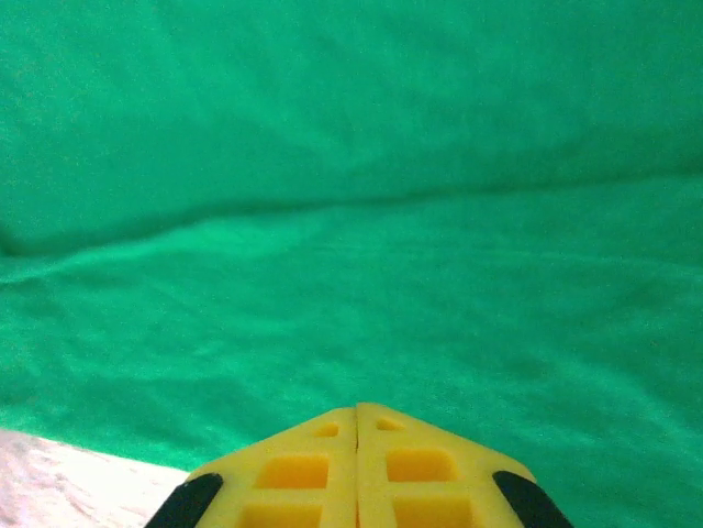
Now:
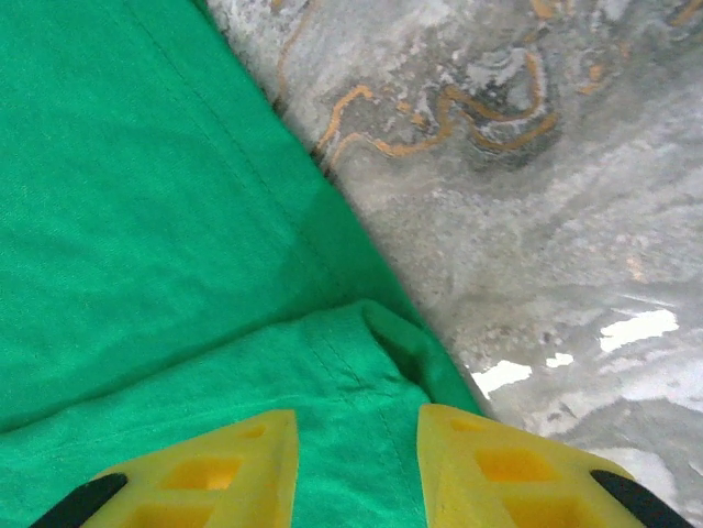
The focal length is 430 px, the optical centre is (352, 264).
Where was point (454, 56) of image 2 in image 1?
out of view
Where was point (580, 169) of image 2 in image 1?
out of view
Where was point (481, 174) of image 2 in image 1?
out of view
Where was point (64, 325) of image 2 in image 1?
[382, 170]
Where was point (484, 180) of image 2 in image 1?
out of view
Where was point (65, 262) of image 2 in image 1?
[418, 104]
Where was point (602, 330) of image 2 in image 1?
out of view
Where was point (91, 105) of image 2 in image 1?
out of view
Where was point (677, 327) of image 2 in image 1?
out of view
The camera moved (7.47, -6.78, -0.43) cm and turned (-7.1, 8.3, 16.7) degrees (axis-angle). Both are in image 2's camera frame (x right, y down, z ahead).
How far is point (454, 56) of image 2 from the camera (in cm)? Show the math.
In image 1: out of view, so can't triangulate
Depth by eye ≈ 8.9 cm
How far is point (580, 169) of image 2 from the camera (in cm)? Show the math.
In image 1: out of view, so can't triangulate
Depth by eye ≈ 8.9 cm
